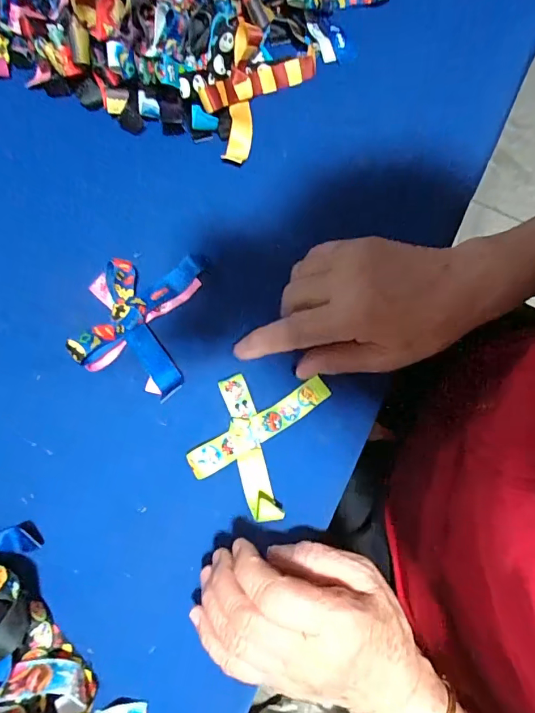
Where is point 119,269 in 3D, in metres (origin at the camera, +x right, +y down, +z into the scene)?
(-0.118, -0.069, 0.350)

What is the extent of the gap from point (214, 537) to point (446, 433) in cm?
21.3

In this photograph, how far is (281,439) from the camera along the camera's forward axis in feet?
1.118

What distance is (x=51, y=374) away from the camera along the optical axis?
0.360m

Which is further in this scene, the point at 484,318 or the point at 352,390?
the point at 352,390

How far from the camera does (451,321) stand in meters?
0.286

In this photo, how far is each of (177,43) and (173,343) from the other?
0.286 metres

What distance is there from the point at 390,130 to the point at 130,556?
60.7 cm

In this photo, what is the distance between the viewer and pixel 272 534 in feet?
1.070

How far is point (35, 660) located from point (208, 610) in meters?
0.130

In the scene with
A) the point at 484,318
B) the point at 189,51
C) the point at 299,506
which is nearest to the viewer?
the point at 484,318

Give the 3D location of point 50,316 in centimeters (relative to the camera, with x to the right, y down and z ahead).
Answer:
(-18.6, -3.4, 37.8)

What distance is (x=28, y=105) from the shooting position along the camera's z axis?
428 millimetres

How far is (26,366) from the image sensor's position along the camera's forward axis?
1.201 ft

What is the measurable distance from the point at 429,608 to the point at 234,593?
20.9 cm

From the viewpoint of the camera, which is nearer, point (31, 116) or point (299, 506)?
point (299, 506)

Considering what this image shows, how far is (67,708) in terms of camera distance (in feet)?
0.937

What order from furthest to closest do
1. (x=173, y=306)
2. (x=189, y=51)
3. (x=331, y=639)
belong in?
(x=189, y=51) → (x=173, y=306) → (x=331, y=639)

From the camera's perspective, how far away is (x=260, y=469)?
0.334 meters

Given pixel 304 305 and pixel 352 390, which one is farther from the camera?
pixel 352 390

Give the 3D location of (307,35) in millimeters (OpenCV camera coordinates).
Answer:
(39, -317, 434)

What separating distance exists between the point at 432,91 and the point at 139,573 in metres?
0.685

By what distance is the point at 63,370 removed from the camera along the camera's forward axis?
0.360 meters
